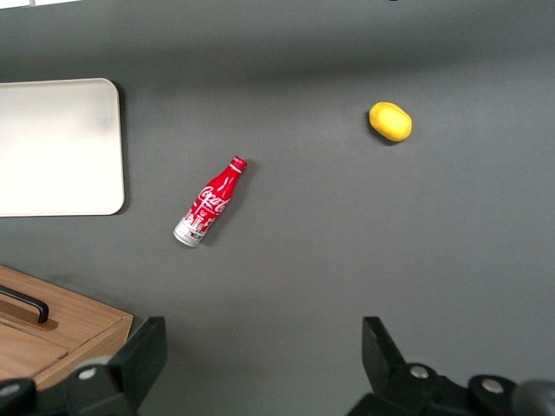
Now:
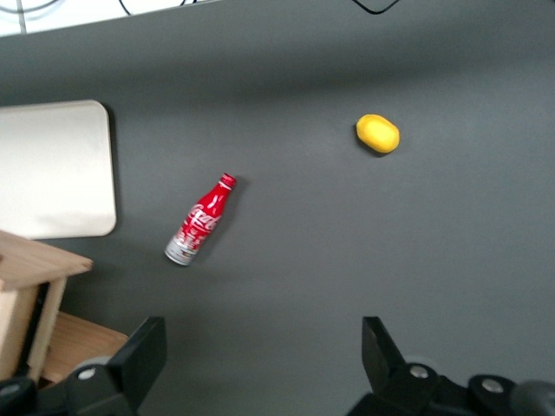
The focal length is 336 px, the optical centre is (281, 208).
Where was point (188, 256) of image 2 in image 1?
[197, 237]
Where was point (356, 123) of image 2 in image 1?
[369, 110]
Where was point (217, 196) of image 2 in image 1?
[227, 178]
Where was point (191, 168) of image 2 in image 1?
[201, 150]
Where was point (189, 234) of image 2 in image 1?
[198, 216]
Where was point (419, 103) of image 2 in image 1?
[432, 92]
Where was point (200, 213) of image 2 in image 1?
[210, 195]
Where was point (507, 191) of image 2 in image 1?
[515, 183]
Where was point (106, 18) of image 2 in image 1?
out of view
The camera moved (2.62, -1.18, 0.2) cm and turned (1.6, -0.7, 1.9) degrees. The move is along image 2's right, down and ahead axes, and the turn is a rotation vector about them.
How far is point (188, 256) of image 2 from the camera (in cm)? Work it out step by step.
Match in image 1: (197, 237)
Lens distortion: small
Corrected for the turn = (197, 237) rotated by (-1.6, 0.7, -1.9) degrees = (202, 249)
Disparity in x = 202 - 188 = 14 px
Pixels from centre = 202 - 281 = -79 px
Depth = (focal length × move right - pixels from centre × move ahead) / disparity = (336 × 2.62 - (-79) × 0.2) / 14 = (880.32 - (-15.8)) / 14 = 896.12 / 14 = 64.0 cm
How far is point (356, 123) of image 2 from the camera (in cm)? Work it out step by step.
Match in image 1: (369, 110)
Lens distortion: small
Corrected for the turn = (369, 110) rotated by (-1.6, 0.7, -1.9) degrees = (370, 117)
Disparity in x = 370 - 356 = 14 px
Pixels from centre = 370 - 281 = 89 px
Depth = (focal length × move right - pixels from centre × move ahead) / disparity = (336 × 2.62 - 89 × 0.2) / 14 = (880.32 - 17.8) / 14 = 862.52 / 14 = 61.6 cm
